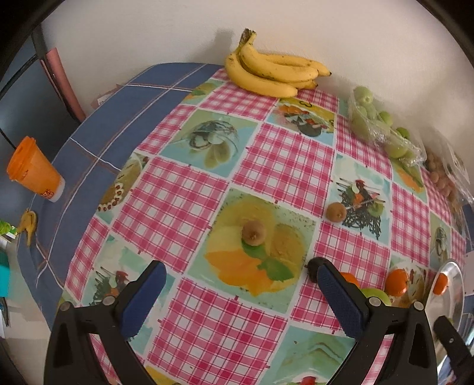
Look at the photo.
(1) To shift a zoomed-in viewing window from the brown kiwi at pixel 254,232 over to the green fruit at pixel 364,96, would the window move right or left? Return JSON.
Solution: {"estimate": "right"}
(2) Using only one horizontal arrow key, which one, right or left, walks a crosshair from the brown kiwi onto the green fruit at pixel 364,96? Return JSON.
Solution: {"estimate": "right"}
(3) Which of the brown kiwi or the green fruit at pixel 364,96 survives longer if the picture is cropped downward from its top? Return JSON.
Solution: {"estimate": "the brown kiwi"}
